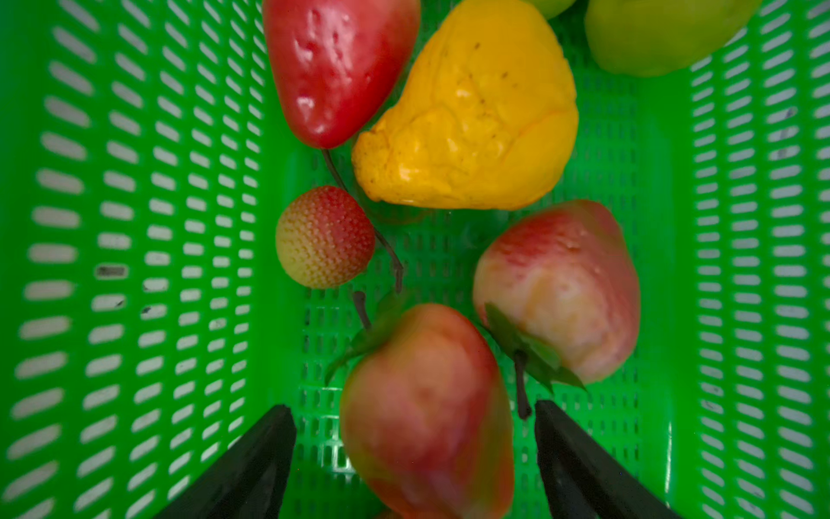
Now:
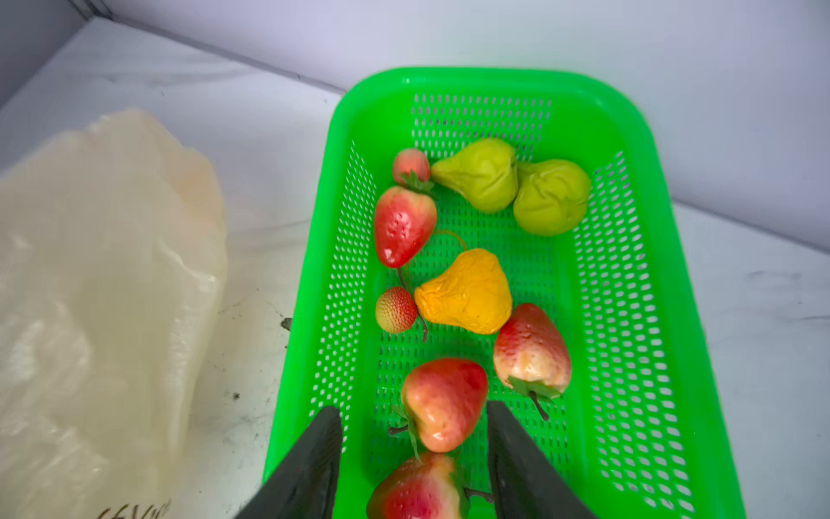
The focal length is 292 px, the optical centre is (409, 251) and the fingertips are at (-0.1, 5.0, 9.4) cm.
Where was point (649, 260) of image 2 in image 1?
out of view
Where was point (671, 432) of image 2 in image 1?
out of view
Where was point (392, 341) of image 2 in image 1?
[328, 298]
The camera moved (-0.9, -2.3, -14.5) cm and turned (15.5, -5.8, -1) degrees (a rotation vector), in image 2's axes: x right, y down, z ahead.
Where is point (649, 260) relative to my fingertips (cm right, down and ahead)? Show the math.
Same point in image 1: out of view, so can't triangulate
Depth by eye ≈ 20.9 cm
Right of the camera = (x - centre x) · depth / focal length = (649 - 409) · 20.9 / 292 = 17.2 cm
Down from the camera = (y - centre y) · depth / focal length = (260 - 251) · 20.9 / 292 = 0.6 cm
Offset = (right, down, depth) - fingertips = (17.2, 0.6, 20.9) - (-0.1, 5.0, 9.4) = (17.3, -4.4, 11.5) cm
Between the fingers? no
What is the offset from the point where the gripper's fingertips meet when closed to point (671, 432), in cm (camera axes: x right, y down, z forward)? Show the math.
Same point in image 1: out of view, so can't triangulate
Depth by eye ≈ 18.5 cm
Right of the camera ≈ 16.7 cm
Down from the camera ≈ 10.8 cm
Offset = (right, down, depth) - fingertips = (16.7, 10.8, 18.5) - (-0.1, 5.0, 9.4) = (16.8, 5.8, 9.1) cm
Between the fingers? no
